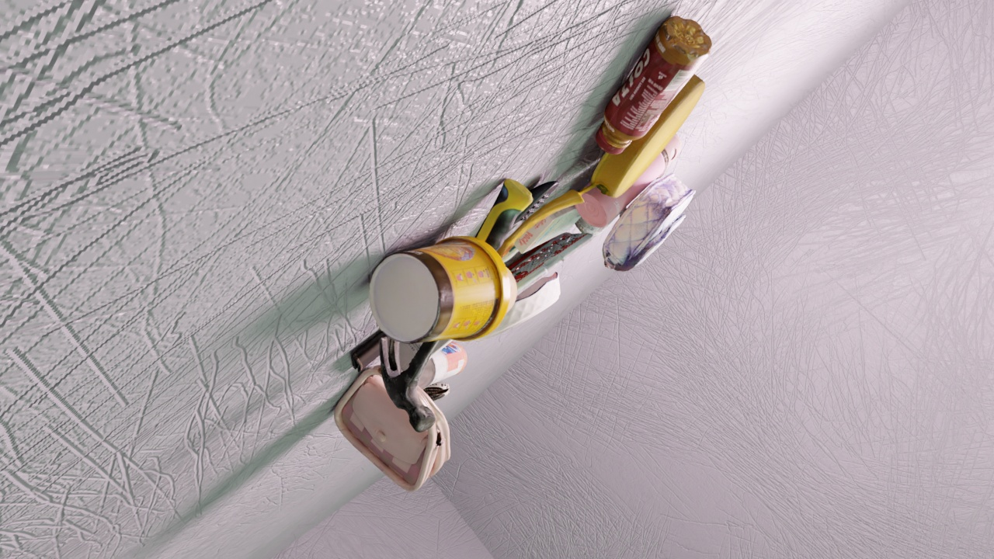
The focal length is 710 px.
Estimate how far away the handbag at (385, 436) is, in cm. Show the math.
Endpoints: (350, 385), (441, 467)
Physical size: about 19.3 cm
Apparent size = sqrt((441 - 350)^2 + (467 - 385)^2) = 122 px
Depth = focal length * physical size / apparent size = 710 * 19.3 / 122 = 112.3 cm
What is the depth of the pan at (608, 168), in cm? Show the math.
Endpoints: (502, 257), (704, 84)
Physical size: about 36.0 cm
Apparent size = sqrt((704 - 502)^2 + (257 - 84)^2) = 266 px
Depth = focal length * physical size / apparent size = 710 * 36.0 / 266 = 96.1 cm
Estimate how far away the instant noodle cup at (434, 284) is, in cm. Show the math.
Endpoints: (369, 290), (516, 290)
Physical size: about 15.7 cm
Apparent size = 516 - 369 = 147 px
Depth = focal length * physical size / apparent size = 710 * 15.7 / 147 = 75.8 cm
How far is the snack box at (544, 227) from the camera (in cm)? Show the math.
Endpoints: (514, 246), (579, 214)
Physical size: about 11.3 cm
Apparent size = sqrt((579 - 514)^2 + (246 - 214)^2) = 72 px
Depth = focal length * physical size / apparent size = 710 * 11.3 / 72 = 111.4 cm
